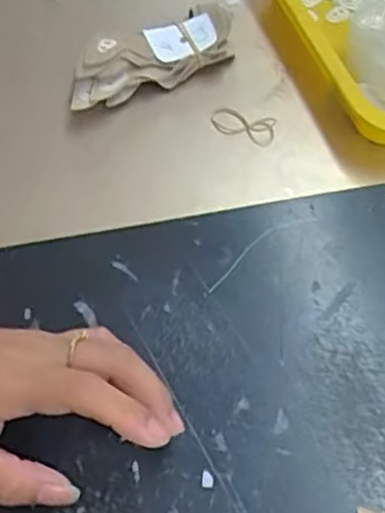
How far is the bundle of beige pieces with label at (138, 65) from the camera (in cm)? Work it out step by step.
Edge pixels: (73, 82), (230, 34)
Physical size ≈ 12.7 cm
Apparent size = √((230 − 73)² + (82 − 34)²) = 164 px
Focal length ≈ 650 px
Depth = focal length × physical size ÷ apparent size = 650 × 12.7 ÷ 164 = 50.3 cm
